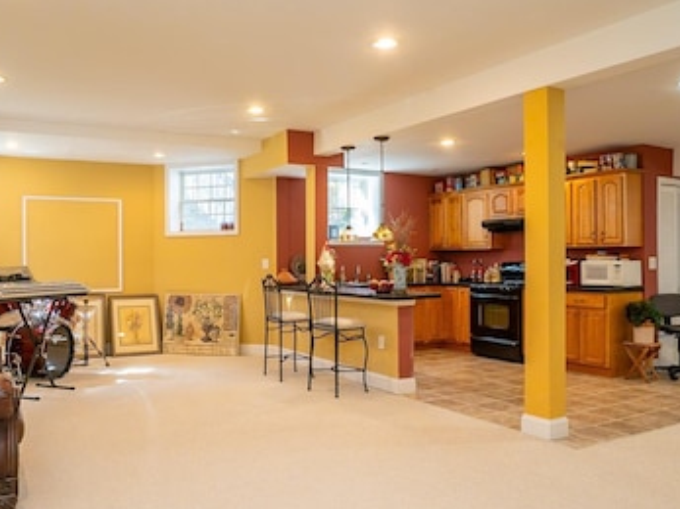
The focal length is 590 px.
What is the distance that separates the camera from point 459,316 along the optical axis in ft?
28.3

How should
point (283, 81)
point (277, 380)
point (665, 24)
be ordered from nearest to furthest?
point (665, 24)
point (283, 81)
point (277, 380)

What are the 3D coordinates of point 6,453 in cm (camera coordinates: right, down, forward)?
(-162, 97, 274)

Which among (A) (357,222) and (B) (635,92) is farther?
(A) (357,222)

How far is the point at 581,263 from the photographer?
7.39m

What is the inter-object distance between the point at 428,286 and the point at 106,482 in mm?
6317

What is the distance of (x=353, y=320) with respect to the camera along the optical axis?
245 inches

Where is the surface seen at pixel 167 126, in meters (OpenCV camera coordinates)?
(-1.87, -1.38, 6.26)

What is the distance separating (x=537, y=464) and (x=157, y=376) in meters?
3.96

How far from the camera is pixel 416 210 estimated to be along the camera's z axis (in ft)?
30.5

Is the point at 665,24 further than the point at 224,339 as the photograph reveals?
No

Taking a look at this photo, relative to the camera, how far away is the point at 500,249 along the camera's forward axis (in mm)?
8681

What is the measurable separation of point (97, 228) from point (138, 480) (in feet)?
16.5

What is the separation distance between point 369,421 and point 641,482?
5.98ft

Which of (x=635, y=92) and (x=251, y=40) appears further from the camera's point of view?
(x=635, y=92)

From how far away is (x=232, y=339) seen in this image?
7.65 meters

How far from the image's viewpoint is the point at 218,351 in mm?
7604

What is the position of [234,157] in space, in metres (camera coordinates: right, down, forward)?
(-1.36, -1.23, 7.44)

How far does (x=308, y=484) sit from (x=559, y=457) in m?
1.66

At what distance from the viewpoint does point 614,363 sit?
676 centimetres

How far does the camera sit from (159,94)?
5080 mm

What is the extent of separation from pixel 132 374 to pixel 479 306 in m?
4.50

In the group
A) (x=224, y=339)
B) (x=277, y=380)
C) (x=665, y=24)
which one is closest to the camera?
(x=665, y=24)
